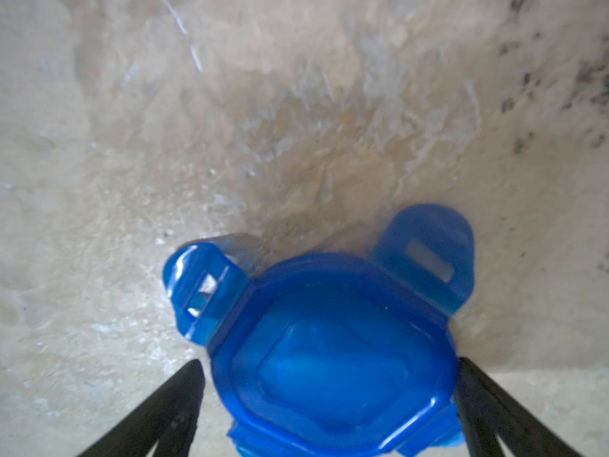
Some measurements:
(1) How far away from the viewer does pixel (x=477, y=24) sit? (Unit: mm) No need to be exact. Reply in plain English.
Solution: I'd say 59 mm.
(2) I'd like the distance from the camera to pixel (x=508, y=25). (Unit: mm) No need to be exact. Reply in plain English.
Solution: 58 mm, roughly.
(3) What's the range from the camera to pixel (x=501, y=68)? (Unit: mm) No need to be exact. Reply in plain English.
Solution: 61 mm.
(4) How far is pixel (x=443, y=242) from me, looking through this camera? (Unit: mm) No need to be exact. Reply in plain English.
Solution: 76 mm, roughly.
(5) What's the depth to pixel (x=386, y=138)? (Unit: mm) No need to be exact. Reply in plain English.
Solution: That's 70 mm.
